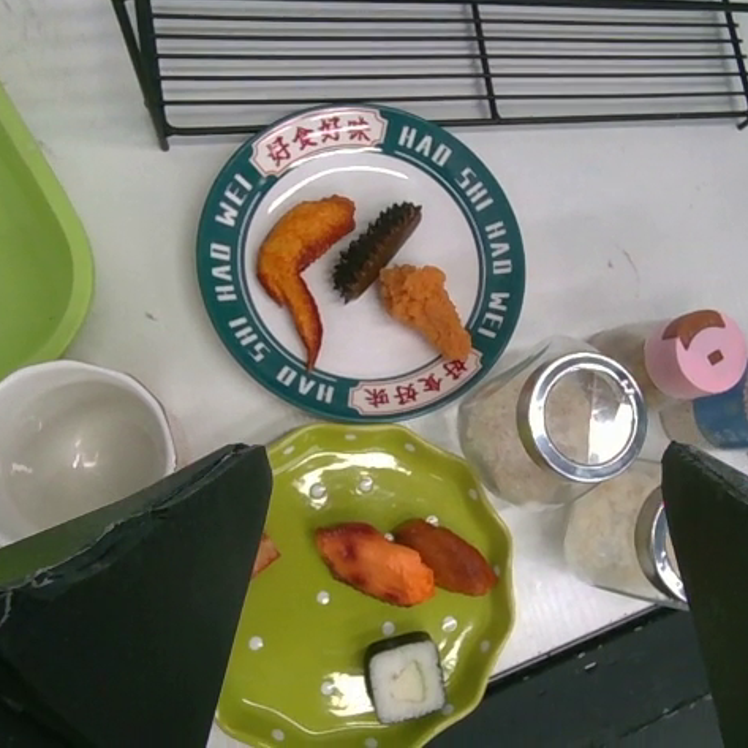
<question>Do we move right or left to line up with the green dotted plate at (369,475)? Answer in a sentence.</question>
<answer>From the hand's current position, the green dotted plate at (369,475) is to the left.</answer>
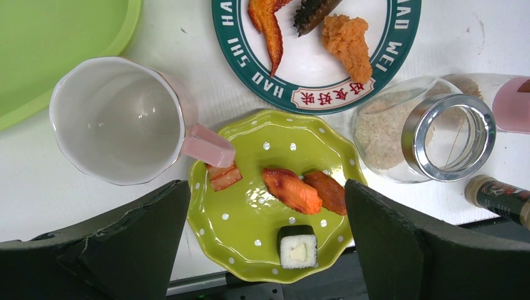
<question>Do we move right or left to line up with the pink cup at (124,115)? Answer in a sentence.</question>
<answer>From the hand's current position, the pink cup at (124,115) is to the left.</answer>
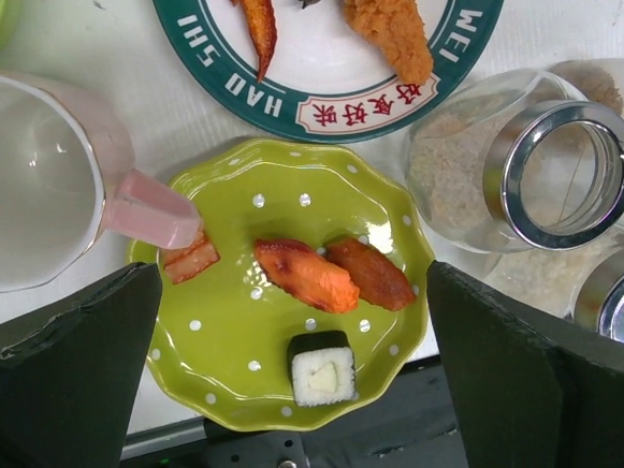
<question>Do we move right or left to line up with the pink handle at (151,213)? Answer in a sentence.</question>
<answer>From the hand's current position, the pink handle at (151,213) is to the left.</answer>
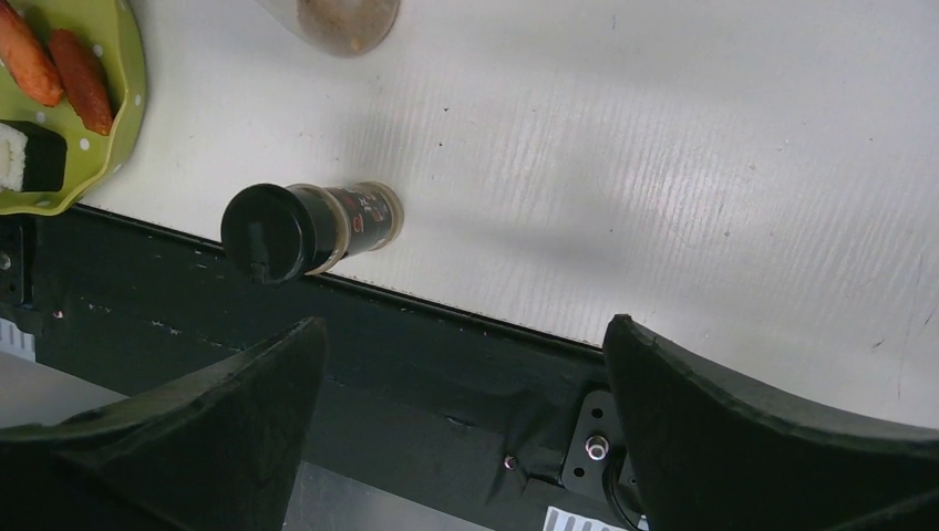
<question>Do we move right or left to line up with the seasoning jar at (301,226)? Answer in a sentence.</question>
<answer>From the hand's current position, the seasoning jar at (301,226) is to the left.</answer>
